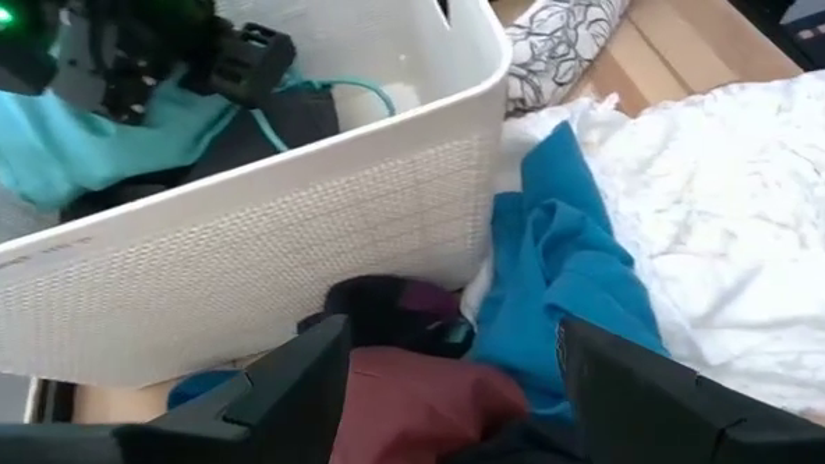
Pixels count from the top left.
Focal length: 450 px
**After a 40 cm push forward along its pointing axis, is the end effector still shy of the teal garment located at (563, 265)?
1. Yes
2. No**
2

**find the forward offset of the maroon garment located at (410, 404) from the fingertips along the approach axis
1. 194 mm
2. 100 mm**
2

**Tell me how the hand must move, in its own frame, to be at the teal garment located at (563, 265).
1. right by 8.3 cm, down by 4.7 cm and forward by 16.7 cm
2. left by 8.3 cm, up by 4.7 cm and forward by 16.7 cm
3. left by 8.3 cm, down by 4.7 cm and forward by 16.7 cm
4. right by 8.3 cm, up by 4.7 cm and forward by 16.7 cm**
1

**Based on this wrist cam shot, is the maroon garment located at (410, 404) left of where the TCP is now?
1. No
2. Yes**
2

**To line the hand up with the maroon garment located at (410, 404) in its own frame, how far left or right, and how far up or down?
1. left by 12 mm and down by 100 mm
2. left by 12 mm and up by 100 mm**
1

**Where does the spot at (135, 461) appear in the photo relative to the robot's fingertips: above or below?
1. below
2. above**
1

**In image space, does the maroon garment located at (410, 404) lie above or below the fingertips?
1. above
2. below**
2

